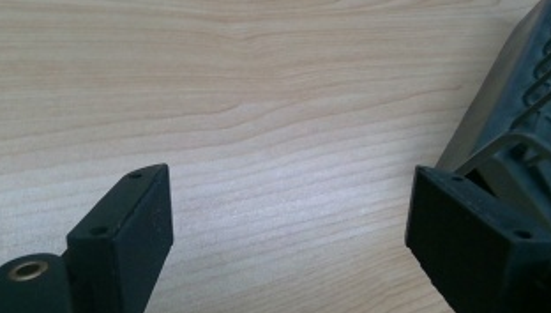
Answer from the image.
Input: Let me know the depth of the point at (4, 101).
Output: 15.9 centimetres.
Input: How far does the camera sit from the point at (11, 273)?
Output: 5.8 centimetres.
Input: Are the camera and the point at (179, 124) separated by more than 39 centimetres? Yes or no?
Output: No.
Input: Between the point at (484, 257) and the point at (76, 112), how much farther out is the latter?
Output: 9.6 centimetres.
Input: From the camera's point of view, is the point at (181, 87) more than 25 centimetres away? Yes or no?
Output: No.
